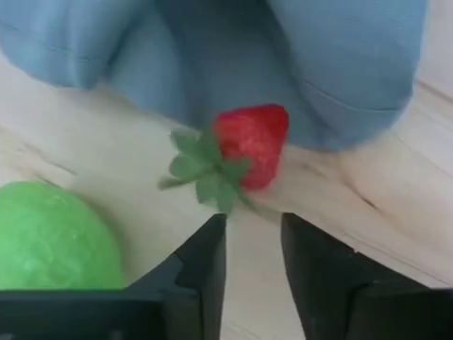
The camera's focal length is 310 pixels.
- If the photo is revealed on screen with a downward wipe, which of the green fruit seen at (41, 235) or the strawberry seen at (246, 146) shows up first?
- the strawberry
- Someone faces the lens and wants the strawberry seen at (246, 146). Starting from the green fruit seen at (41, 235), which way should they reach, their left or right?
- left
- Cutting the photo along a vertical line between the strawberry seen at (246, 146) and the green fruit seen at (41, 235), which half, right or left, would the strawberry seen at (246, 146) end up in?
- right
